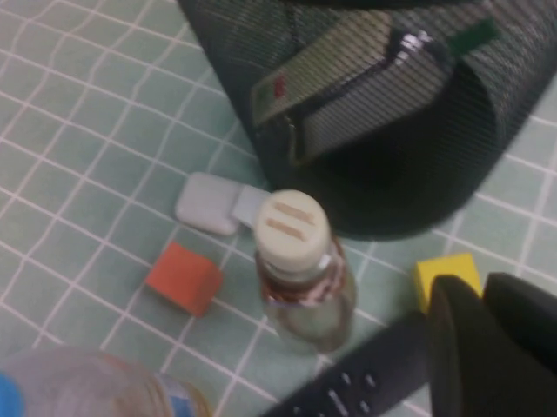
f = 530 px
Need depth of the white cap from the camera.
[A] 102 millimeters
[B] 204 millimeters
Answer: [B] 204 millimeters
depth from camera for the small bottle near <308, 286>
[A] 228 millimeters
[B] 111 millimeters
Answer: [A] 228 millimeters
Determine whether the white cap is wider than 16 millimeters.
[A] Yes
[B] No
Answer: [A] Yes
